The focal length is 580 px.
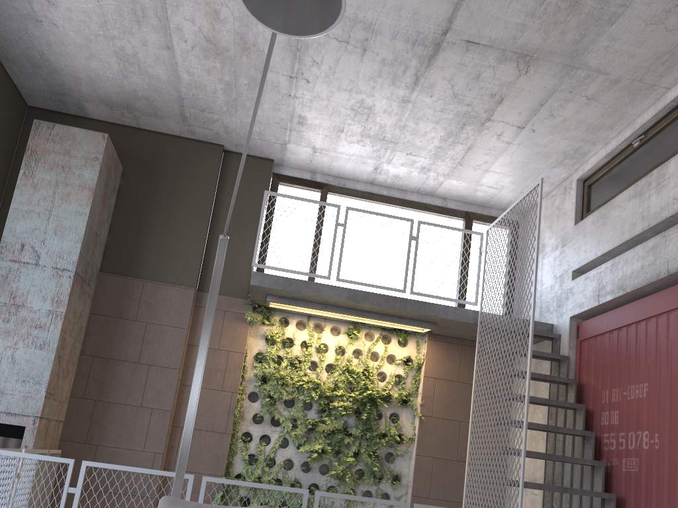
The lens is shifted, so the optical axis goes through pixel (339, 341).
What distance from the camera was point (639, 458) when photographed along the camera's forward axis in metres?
5.27

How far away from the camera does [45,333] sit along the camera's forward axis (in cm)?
603

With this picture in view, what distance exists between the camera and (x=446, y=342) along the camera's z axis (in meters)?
7.62

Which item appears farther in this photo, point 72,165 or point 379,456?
point 379,456

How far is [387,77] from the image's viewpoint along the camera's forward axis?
5.89m

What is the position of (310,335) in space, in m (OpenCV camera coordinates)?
(-0.36, -0.08, 7.52)

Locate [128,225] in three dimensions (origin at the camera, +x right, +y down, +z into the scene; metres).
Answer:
(-2.61, -1.43, 7.20)

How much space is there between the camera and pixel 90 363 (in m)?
6.80

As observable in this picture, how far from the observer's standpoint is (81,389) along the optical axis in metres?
6.73

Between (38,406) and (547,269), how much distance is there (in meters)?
6.12

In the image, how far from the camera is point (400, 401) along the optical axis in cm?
757

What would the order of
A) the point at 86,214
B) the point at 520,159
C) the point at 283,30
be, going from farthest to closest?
the point at 520,159 → the point at 86,214 → the point at 283,30

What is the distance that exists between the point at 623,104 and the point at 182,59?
4512 mm

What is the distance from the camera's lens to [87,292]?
671cm

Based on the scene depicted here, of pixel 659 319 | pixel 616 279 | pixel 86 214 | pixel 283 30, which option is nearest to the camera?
pixel 283 30

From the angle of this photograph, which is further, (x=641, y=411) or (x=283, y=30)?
(x=641, y=411)

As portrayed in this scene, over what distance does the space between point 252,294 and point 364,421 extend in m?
2.13

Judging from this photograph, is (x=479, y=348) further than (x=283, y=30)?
Yes

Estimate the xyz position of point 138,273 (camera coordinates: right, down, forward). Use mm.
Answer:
(-2451, -832, 7105)

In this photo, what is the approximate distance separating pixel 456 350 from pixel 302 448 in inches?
93.8

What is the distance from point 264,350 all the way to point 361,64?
3514mm

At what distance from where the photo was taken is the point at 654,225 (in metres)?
5.43

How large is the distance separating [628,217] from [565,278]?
3.94ft
